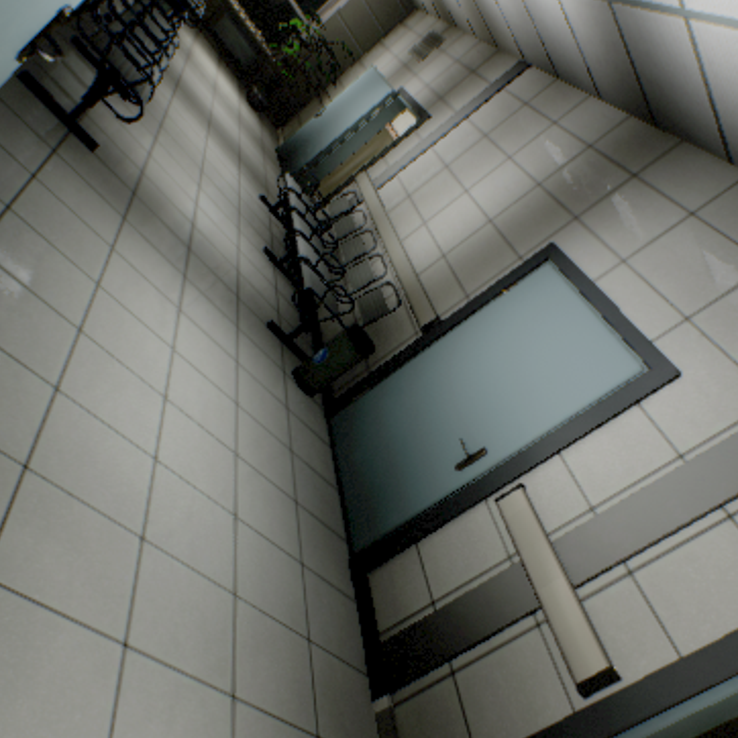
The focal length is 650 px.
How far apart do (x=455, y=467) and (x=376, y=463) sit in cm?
73

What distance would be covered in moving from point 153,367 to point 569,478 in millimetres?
2256

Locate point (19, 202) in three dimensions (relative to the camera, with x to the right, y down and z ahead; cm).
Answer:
(-169, -77, 345)

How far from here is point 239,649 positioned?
8.41 feet

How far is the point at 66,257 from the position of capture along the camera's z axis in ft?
11.4

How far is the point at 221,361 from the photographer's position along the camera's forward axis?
4261 mm

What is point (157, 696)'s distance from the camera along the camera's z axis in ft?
6.81

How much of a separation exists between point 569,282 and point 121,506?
10.7 feet

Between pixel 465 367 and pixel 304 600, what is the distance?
6.74ft

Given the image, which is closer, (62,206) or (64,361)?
(64,361)

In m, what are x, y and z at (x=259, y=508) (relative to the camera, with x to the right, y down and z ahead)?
(-0.58, 0.76, 3.45)

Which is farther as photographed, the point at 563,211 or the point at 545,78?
the point at 545,78

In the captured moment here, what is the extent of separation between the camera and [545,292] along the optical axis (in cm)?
459

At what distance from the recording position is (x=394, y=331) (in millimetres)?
5567

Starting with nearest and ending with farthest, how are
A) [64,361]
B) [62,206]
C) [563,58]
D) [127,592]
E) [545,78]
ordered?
[127,592] → [64,361] → [62,206] → [563,58] → [545,78]

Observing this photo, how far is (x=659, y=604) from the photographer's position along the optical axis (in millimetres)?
2599

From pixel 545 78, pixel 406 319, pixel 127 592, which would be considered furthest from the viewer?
pixel 545 78

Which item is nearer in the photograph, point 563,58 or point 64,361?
point 64,361

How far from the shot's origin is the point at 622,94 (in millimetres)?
5395

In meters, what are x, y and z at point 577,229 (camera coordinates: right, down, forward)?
(1.54, -0.99, 4.89)

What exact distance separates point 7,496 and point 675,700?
249 cm

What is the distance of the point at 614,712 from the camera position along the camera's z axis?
7.80 feet

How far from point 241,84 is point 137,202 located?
913 centimetres
